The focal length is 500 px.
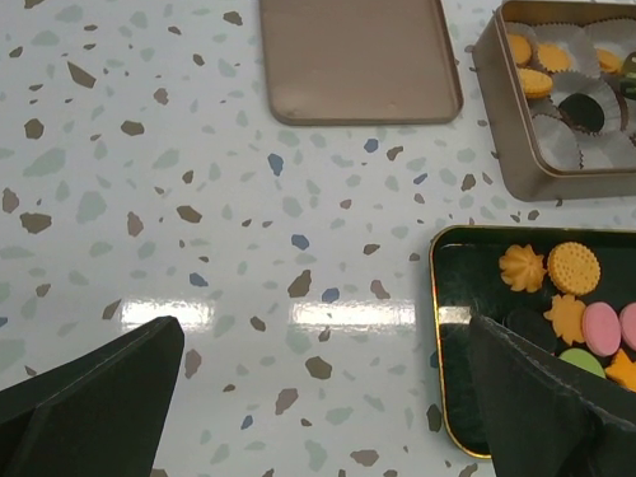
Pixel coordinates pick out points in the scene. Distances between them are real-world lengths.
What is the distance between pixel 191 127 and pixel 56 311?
7.08 inches

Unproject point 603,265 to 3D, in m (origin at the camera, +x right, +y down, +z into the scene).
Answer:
(0.261, 0.024, 0.435)

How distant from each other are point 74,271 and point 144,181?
8.8 centimetres

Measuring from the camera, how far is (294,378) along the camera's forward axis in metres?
0.374

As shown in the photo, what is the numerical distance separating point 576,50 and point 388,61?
0.656 ft

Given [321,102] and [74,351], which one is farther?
[321,102]

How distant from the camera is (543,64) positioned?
481 millimetres

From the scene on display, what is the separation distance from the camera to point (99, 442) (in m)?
0.101

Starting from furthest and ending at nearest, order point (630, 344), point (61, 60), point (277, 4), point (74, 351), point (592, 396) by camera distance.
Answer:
point (277, 4) > point (61, 60) > point (630, 344) > point (74, 351) > point (592, 396)

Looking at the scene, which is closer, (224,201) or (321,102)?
(224,201)

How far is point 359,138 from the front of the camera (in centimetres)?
45.0

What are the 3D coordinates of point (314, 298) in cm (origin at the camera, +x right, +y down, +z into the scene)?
(-0.2, 4.8, 39.7)

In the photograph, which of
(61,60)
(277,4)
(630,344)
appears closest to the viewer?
(630,344)

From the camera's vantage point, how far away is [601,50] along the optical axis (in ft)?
1.624

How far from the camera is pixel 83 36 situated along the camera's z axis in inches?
17.69

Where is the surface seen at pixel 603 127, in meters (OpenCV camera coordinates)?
(0.286, -0.111, 0.478)

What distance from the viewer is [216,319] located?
38.2cm

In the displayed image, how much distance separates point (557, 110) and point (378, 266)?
0.232m

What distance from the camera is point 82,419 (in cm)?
9.4

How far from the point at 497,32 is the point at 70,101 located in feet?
1.249

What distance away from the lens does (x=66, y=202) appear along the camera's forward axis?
0.398 m

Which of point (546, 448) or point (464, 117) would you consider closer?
point (546, 448)

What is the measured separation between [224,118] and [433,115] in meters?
0.194
